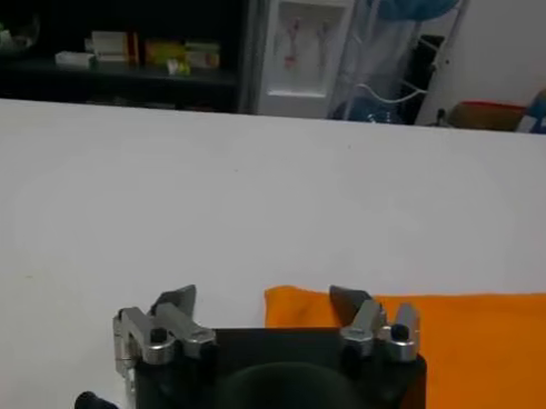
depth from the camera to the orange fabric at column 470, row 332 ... 23 centimeters
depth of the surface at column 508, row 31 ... 180 centimeters
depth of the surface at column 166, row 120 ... 39 centimeters
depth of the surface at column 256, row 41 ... 141 centimeters
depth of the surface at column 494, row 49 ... 184 centimeters
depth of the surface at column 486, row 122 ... 195 centimeters
